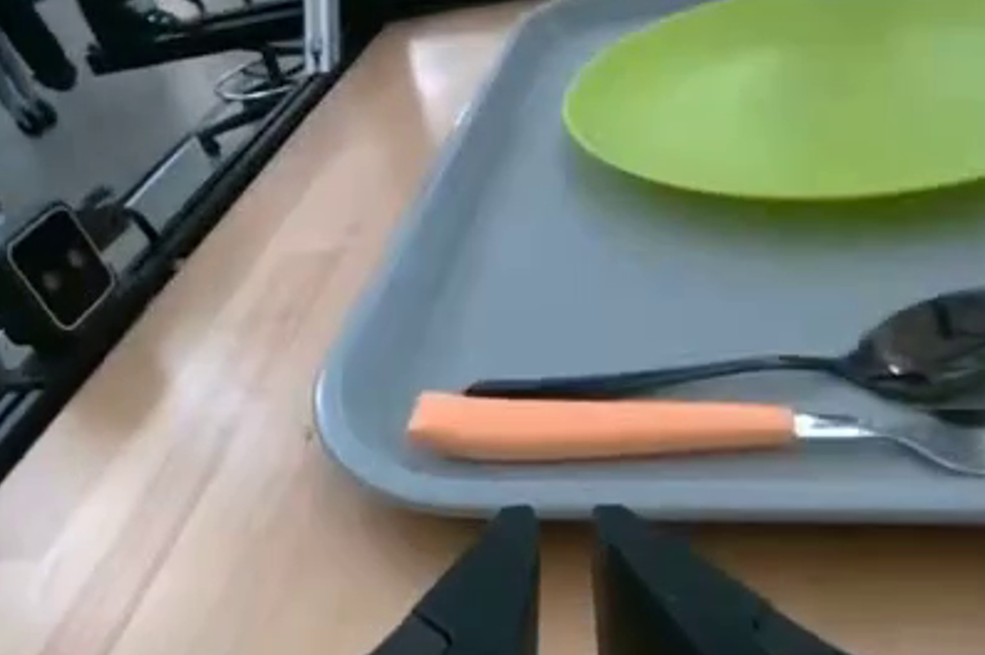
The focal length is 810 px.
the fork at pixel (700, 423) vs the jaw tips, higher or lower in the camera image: higher
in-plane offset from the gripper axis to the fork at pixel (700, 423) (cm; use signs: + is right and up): 4, -3
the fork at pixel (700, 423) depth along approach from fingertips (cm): 11
